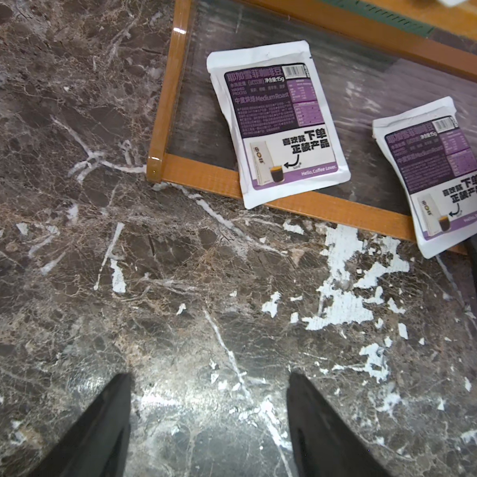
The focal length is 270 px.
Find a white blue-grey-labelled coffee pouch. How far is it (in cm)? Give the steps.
Position in the image: (267, 86)
Edge pixels: (258, 47), (298, 193)
Size in the image = sqrt((298 - 258)^2 + (193 - 47)^2) = 151 px
Physical size ≈ 12.1 cm
Depth = focal length * physical size / size in the image = 270 * 12.1 / 151 = 21.6 cm
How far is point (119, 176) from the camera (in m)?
0.23
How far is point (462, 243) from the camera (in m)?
0.25
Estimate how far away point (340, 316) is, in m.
0.25
